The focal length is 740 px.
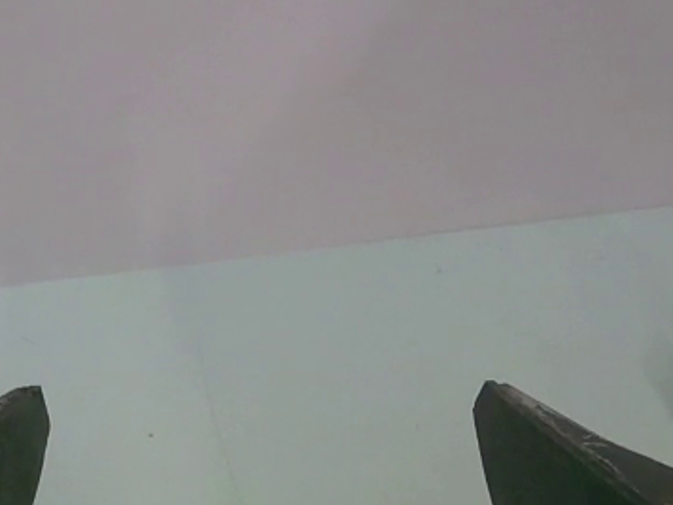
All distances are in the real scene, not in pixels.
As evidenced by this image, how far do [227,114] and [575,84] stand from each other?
33.3 centimetres

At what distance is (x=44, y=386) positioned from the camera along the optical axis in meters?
0.586

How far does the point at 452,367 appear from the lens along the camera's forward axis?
649 mm

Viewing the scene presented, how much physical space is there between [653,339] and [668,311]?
50 mm

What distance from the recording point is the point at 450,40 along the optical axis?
657mm

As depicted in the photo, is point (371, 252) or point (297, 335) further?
point (371, 252)

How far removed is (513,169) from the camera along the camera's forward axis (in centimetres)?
77.1

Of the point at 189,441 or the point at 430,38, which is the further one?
the point at 430,38

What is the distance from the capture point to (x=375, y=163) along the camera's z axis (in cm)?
71.3

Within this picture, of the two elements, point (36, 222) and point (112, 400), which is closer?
point (112, 400)

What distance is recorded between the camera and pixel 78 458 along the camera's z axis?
21.09 inches

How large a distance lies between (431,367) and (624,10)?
0.361m

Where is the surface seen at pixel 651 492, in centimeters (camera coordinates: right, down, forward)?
(3.7, 2.9, 9.0)

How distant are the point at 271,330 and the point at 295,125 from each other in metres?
0.183

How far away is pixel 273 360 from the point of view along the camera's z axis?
63.5cm

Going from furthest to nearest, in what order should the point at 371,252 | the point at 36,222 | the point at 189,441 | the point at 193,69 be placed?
the point at 371,252 → the point at 36,222 → the point at 193,69 → the point at 189,441

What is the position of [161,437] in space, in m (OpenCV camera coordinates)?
(-0.137, 0.145, 0.560)

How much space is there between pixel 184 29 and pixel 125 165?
0.129 meters

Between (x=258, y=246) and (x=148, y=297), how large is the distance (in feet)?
0.397

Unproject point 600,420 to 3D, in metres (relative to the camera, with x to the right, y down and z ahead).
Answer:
(0.216, 0.139, 0.619)

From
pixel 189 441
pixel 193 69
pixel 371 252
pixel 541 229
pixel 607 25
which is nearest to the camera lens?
pixel 189 441

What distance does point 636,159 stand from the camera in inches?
32.01

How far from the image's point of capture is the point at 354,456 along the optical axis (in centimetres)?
56.5
